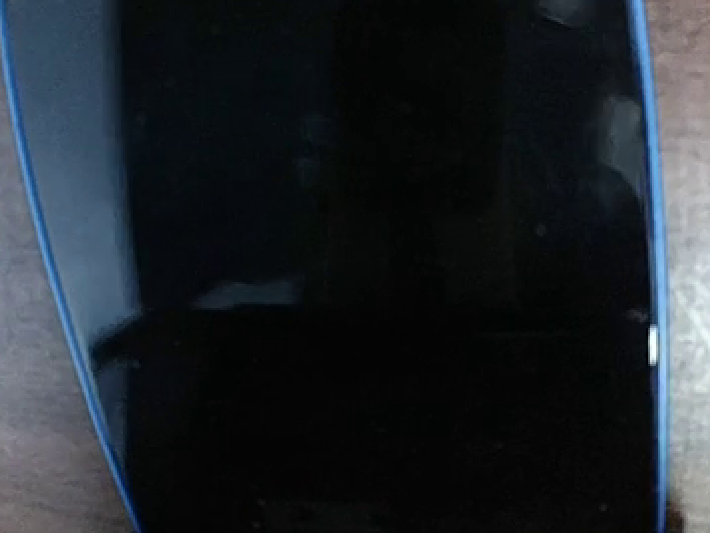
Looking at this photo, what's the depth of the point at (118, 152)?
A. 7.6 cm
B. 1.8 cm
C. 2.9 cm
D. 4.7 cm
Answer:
A
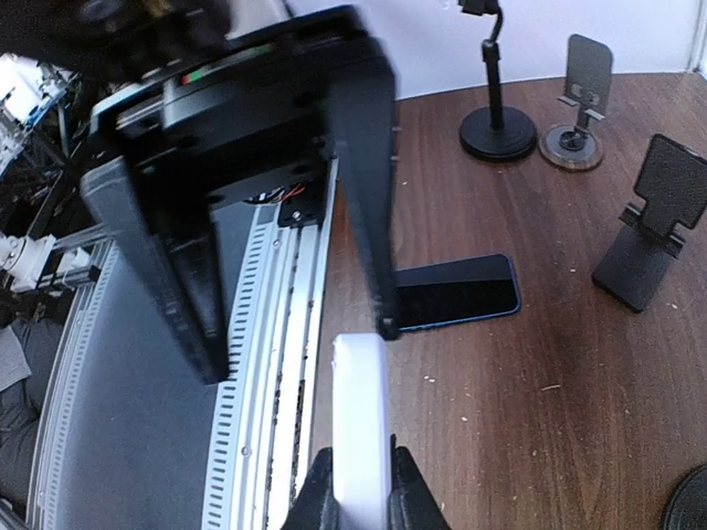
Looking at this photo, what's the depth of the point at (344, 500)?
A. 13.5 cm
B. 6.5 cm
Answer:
B
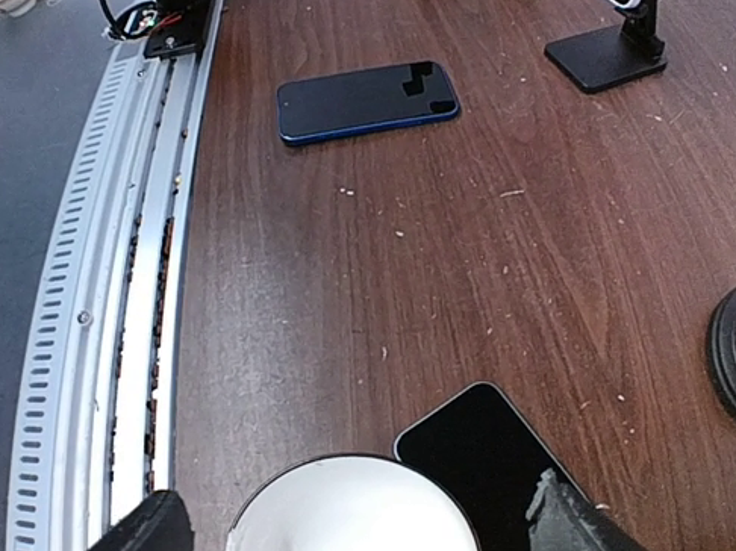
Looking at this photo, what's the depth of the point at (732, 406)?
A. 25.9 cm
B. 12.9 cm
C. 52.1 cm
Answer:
A
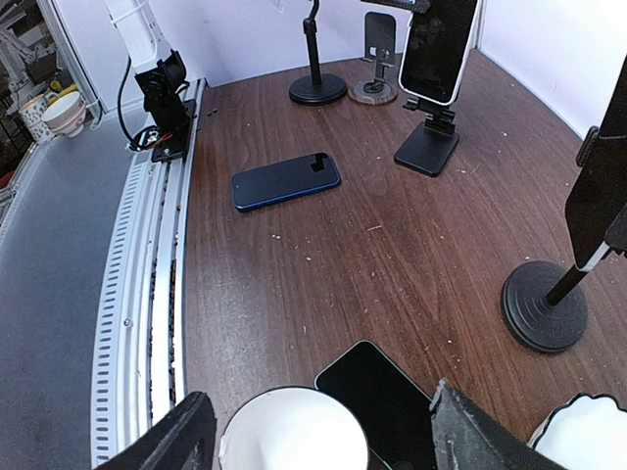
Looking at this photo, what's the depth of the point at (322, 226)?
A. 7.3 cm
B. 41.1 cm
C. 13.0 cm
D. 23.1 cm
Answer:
B
